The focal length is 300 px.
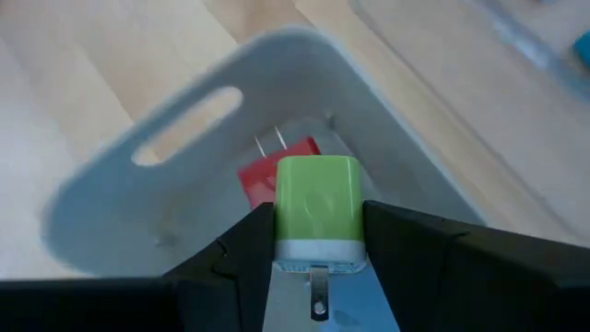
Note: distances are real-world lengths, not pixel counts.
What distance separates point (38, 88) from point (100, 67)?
5.4cm

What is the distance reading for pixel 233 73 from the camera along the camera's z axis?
0.408ft

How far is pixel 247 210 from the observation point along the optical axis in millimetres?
186

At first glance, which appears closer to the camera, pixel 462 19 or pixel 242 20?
pixel 462 19

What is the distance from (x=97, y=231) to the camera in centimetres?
13.0

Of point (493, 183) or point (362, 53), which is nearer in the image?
point (493, 183)

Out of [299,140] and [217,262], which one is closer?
[217,262]

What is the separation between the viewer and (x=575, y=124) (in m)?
0.168

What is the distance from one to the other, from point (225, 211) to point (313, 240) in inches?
4.11

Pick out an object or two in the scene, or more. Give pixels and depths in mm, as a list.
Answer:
- green charger block (317, 205): 101 mm
- prong (317, 300): 93 mm
- red block (261, 175): 147 mm

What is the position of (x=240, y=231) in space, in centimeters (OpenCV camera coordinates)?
(-1.4, 1.7, 7.9)

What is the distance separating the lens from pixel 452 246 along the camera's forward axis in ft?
0.197

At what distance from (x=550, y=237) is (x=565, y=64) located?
10.2cm

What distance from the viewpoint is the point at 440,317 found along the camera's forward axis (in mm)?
63

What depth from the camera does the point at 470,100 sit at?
179mm

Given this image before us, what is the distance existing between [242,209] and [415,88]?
13.2 cm

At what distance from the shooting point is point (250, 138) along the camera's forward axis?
0.598 feet

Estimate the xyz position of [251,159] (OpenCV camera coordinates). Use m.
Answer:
(-0.027, -0.004, 0.190)
